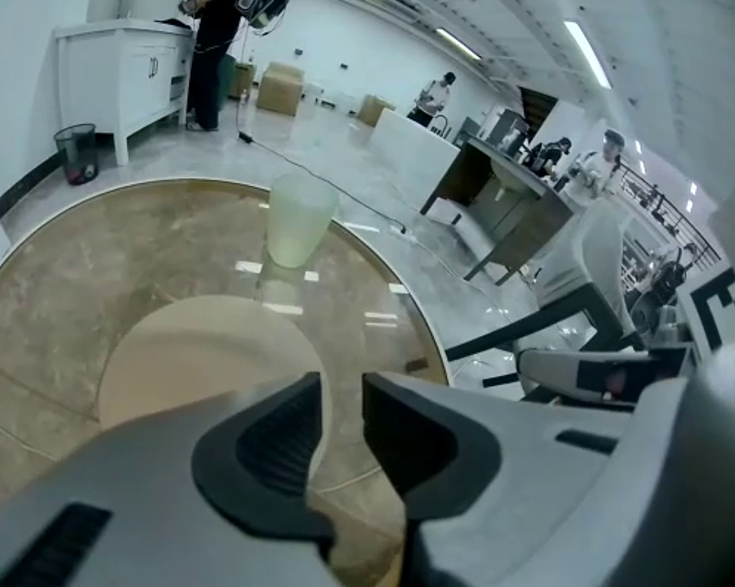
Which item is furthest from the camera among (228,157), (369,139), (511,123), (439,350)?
(511,123)

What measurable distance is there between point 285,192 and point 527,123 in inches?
271.22

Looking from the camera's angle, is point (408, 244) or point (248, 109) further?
point (248, 109)

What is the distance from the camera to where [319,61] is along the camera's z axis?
3.35m

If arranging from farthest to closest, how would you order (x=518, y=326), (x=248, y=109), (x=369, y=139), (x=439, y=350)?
(x=369, y=139) → (x=248, y=109) → (x=518, y=326) → (x=439, y=350)

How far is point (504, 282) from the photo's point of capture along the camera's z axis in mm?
1636

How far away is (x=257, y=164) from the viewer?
4.134 ft

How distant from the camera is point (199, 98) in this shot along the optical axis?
1075 mm

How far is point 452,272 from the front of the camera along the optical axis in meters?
1.46

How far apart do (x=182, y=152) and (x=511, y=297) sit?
2.63m

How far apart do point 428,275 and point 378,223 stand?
0.47 meters

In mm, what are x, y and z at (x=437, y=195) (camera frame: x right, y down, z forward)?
(597, -800, 1726)

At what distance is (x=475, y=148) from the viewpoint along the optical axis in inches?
56.35

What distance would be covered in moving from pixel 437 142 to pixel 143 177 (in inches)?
106.48

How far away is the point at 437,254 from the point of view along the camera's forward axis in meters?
1.51

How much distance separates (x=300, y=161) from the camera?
154.2 cm

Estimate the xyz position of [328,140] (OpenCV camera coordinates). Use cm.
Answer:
(-42.3, -178.3, 222.3)

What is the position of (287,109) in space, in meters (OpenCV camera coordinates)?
(-1.060, -2.542, 2.357)

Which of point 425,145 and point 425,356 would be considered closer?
point 425,356

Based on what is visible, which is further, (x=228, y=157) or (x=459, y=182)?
(x=459, y=182)

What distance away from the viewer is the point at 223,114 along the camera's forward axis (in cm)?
164.0

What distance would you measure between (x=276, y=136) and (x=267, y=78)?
1316mm

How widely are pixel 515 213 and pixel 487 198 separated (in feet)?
1.03
